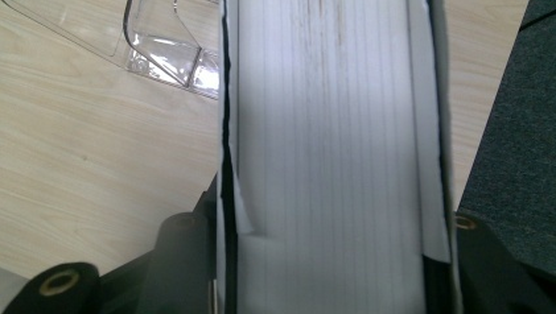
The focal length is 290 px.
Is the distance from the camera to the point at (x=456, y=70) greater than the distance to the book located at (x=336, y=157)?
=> Yes.
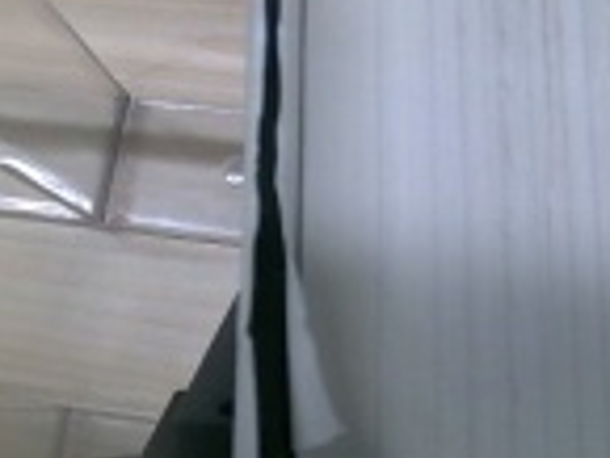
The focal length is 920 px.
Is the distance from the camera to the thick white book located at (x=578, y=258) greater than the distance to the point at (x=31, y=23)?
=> No.
